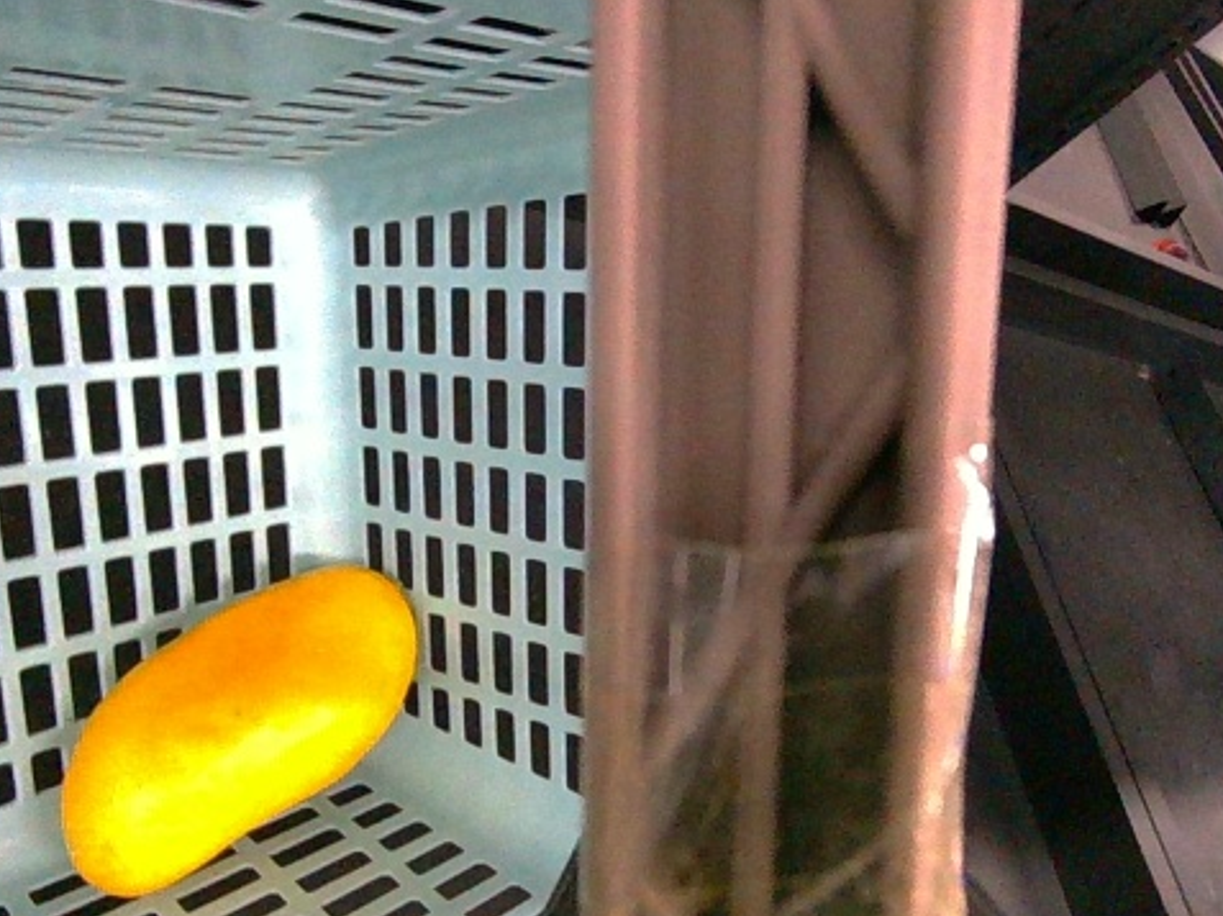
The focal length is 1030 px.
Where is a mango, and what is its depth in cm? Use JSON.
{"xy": [239, 729], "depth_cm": 28.0}
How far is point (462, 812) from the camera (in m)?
0.325
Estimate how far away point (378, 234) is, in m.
0.319
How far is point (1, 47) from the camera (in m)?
0.183
